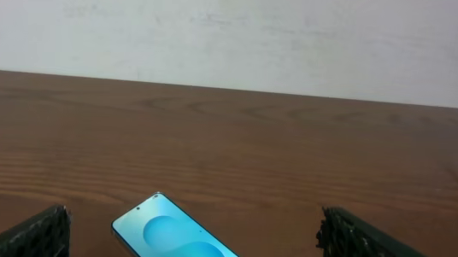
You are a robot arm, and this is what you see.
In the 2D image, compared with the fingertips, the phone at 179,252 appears lower.
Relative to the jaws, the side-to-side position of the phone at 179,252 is 0.013 m left.
